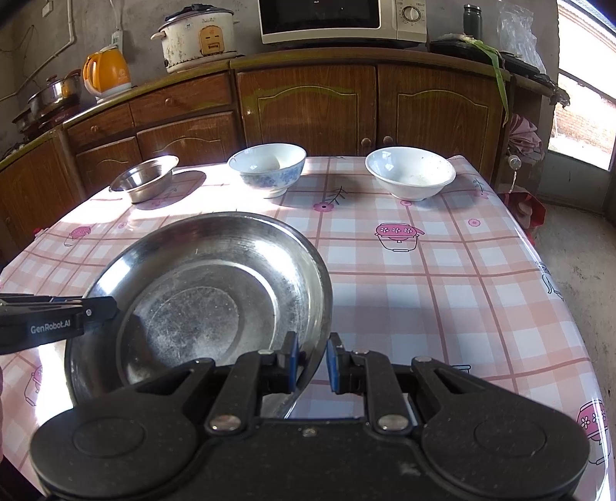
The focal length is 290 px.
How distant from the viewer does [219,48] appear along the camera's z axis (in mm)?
713

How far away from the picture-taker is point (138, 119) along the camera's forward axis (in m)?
0.720

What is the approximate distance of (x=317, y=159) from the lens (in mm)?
578

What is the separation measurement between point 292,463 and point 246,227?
0.612ft

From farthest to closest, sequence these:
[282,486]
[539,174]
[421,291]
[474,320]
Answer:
[539,174] → [421,291] → [474,320] → [282,486]

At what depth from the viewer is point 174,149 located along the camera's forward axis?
0.793m

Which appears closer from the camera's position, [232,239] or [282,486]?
[282,486]

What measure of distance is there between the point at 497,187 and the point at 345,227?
2.251 feet

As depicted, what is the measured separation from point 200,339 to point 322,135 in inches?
27.26

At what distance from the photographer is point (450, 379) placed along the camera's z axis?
0.241ft

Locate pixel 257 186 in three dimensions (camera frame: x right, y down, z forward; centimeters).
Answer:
(-7.9, -13.0, 42.5)

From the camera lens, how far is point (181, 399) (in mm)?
60

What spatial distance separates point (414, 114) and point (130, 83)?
3.513 ft

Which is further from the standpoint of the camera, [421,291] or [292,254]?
[421,291]

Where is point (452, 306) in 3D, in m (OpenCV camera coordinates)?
(0.150, 0.036, 0.272)

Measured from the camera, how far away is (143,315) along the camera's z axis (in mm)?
193

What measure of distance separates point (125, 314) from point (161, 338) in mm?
42

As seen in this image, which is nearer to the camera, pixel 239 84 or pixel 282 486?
pixel 282 486

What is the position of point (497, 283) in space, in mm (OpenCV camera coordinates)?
(222, 15, 285)

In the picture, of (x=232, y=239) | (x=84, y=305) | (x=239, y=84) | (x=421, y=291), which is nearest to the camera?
(x=84, y=305)

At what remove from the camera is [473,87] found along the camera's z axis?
0.550 metres

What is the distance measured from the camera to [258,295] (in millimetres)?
194
